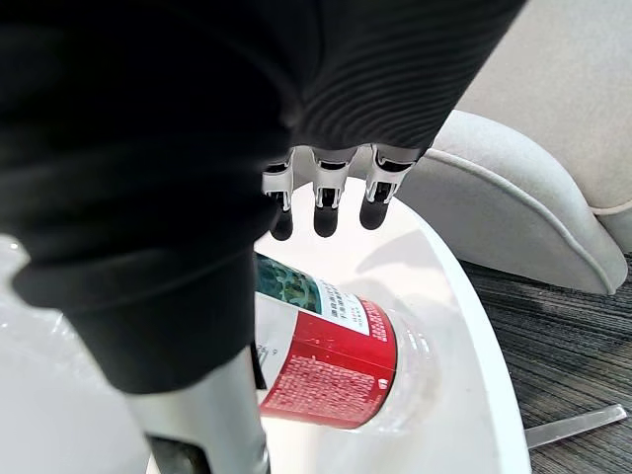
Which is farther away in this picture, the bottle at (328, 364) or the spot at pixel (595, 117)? spot at pixel (595, 117)
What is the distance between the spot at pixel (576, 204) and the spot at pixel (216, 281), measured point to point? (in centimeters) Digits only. 34.5
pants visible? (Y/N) N
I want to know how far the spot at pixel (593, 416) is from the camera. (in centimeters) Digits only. 45.0
